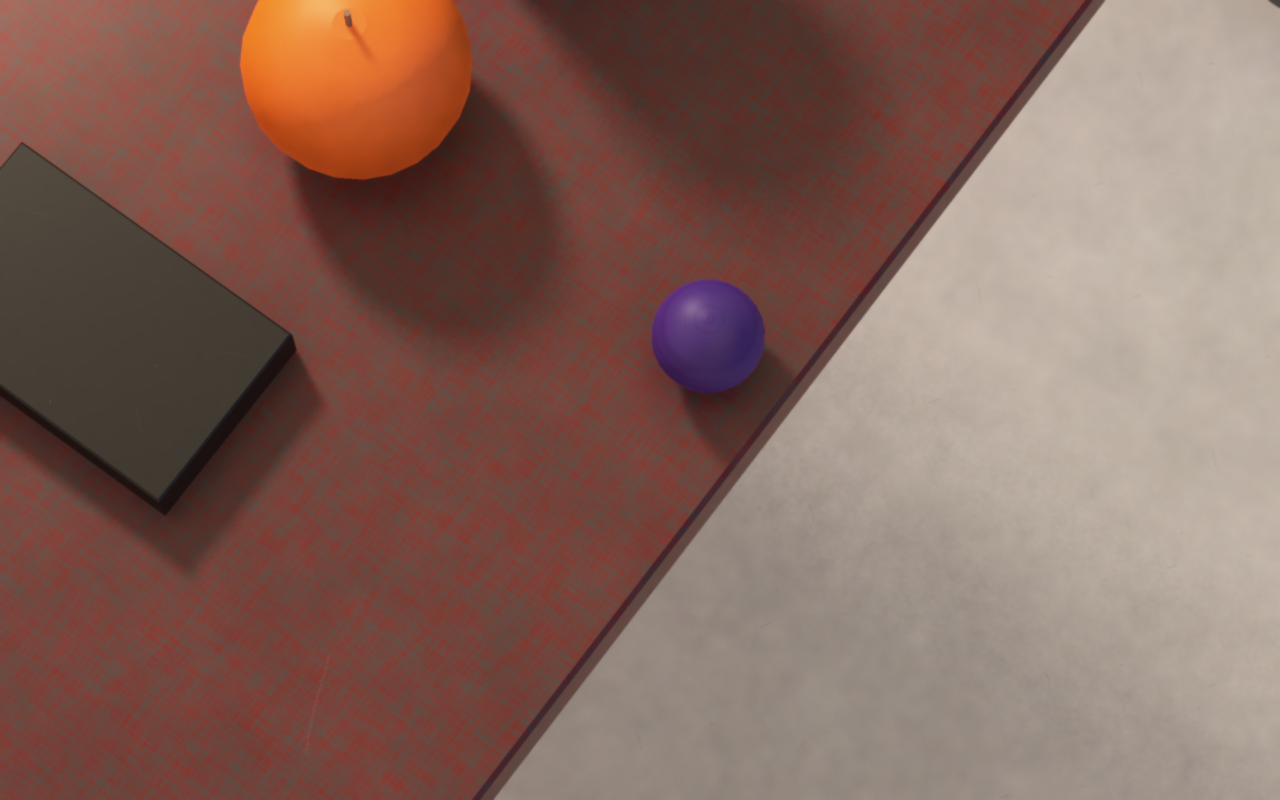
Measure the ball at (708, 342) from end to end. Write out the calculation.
Actual size ≈ 3.9 cm
Opposite edges: (708, 279), (708, 392)
Apparent size = 392 - 279 = 113 px
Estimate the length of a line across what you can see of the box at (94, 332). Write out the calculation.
Actual size ≈ 7.8 cm
Opposite edges: (32, 418), (161, 241)
Apparent size = √((161 - 32)² + (418 - 241)²) = 219 px
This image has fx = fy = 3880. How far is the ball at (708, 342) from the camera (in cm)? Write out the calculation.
Distance from the camera = focal length · actual size / apparent size = 3880 · 3.9 / 113 = 133.9 cm
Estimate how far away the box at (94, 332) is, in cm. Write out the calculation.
Distance from the camera = focal length · actual size / apparent size = 3880 · 7.8 / 219 = 138.2 cm
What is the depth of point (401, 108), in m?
1.339
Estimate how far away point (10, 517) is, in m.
1.362
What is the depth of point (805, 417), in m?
2.172
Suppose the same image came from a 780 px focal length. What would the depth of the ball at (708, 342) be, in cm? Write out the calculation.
Distance from the camera = focal length · actual size / apparent size = 780 · 3.9 / 113 = 26.9 cm
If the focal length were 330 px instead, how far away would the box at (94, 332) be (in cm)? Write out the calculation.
Distance from the camera = focal length · actual size / apparent size = 330 · 7.8 / 219 = 11.8 cm
